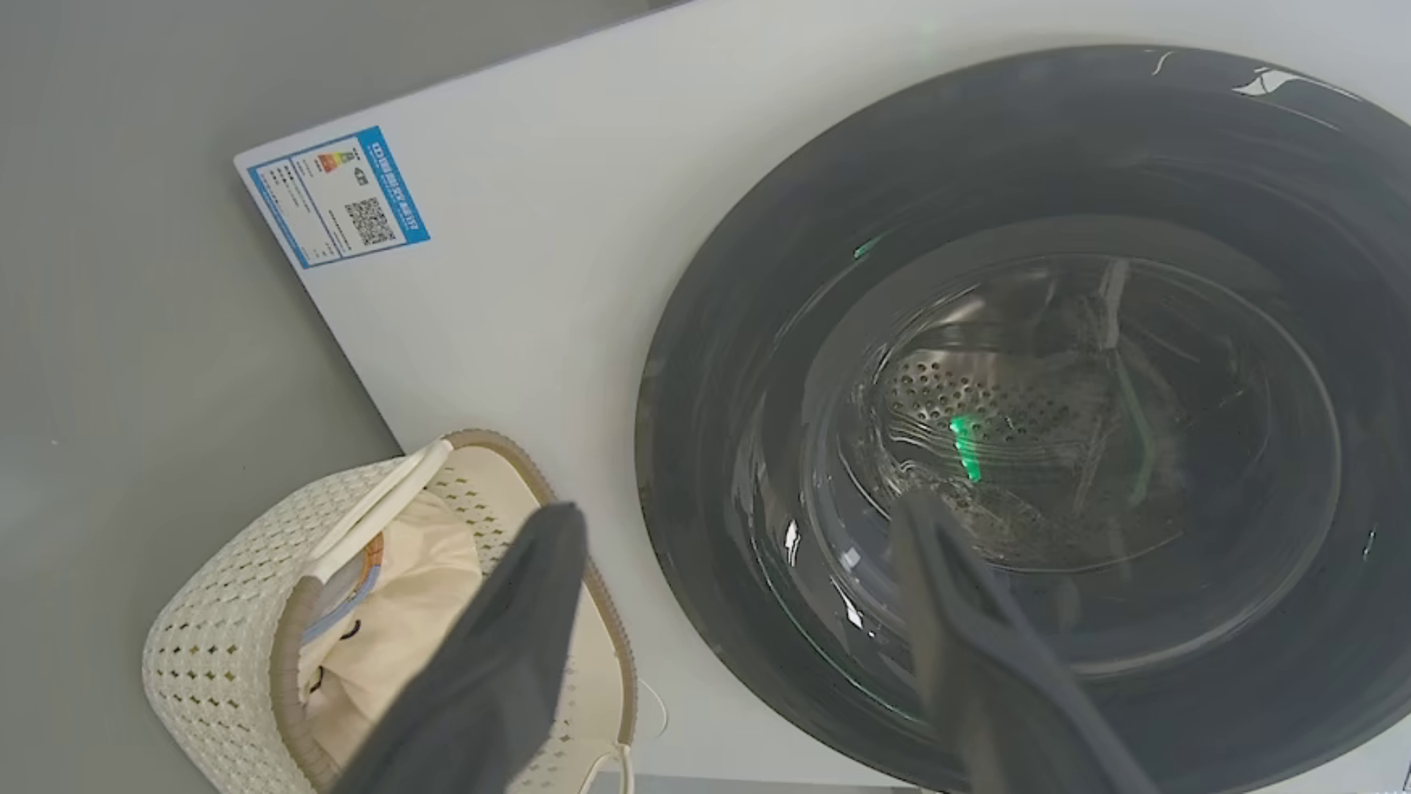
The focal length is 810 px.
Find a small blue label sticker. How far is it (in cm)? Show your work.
Pixel: (334, 192)
Edge pixels: (319, 146), (355, 256)
Size in the image = sqrt((355 - 319)^2 + (256 - 146)^2) = 116 px
Actual size: about 6.2 cm
Depth = focal length * actual size / size in the image = 810 * 6.2 / 116 = 43.3 cm
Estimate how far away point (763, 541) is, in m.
0.49
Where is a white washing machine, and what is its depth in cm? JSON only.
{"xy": [1102, 217], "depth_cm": 36.8}
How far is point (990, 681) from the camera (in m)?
0.08
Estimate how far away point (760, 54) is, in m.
0.36
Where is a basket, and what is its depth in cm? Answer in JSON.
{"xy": [226, 628], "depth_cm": 34.7}
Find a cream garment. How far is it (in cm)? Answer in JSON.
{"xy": [378, 644], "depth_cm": 42.6}
